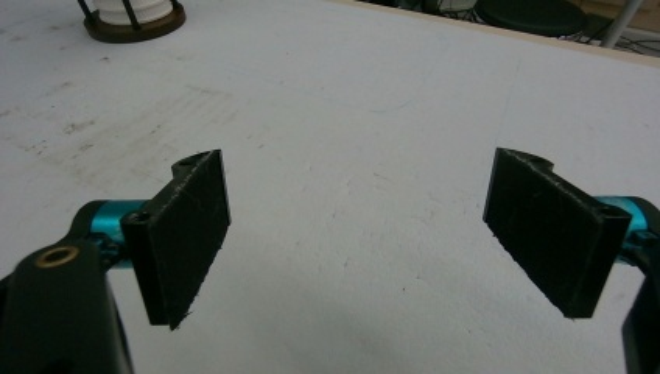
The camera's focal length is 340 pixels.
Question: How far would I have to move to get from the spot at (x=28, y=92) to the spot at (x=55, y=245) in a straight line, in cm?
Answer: 32.3

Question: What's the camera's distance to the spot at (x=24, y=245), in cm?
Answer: 18.6

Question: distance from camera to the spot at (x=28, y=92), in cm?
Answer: 29.3

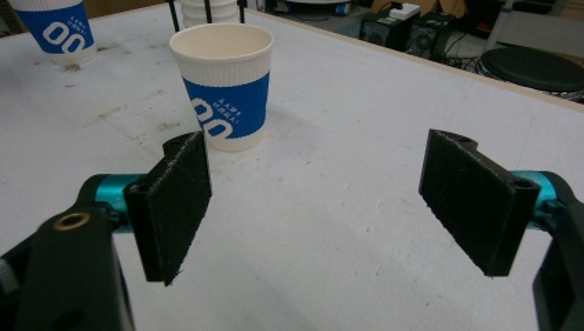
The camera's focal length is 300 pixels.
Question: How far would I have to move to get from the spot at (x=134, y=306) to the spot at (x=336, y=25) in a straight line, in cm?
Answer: 282.6

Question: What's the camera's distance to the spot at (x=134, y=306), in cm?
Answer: 16.9

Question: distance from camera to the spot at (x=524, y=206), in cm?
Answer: 6.9

